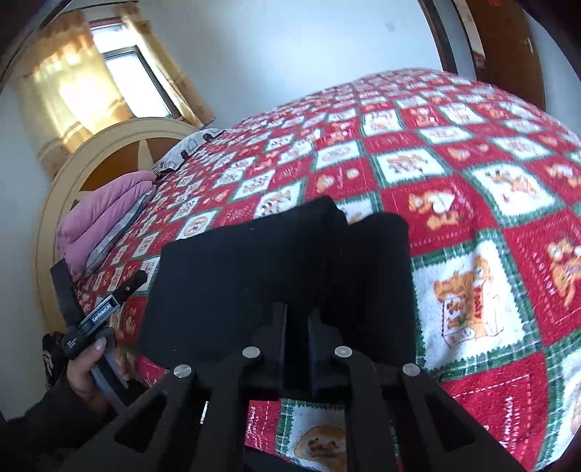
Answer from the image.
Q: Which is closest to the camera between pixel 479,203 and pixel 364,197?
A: Pixel 479,203 is nearer the lens.
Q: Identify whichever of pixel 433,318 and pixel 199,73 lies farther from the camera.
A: Pixel 199,73 sits farther back.
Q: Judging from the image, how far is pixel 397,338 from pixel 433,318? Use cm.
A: That's roughly 3.1 centimetres.
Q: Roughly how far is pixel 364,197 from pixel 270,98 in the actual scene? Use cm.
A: Roughly 232.7 centimetres in a straight line.
